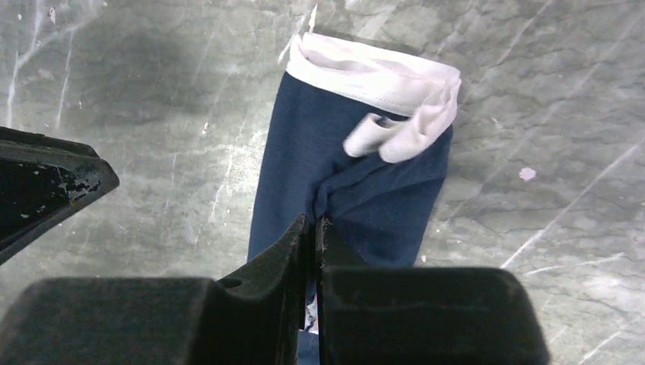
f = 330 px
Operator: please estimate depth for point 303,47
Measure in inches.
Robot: 6.0 in.
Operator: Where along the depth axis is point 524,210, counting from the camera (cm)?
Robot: 16.6 cm.
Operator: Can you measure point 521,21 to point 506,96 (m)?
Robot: 0.031 m.
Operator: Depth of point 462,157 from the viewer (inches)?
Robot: 6.4 in.
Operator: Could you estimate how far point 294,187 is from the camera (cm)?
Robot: 17.4 cm.
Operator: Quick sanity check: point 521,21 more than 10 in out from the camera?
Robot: No.
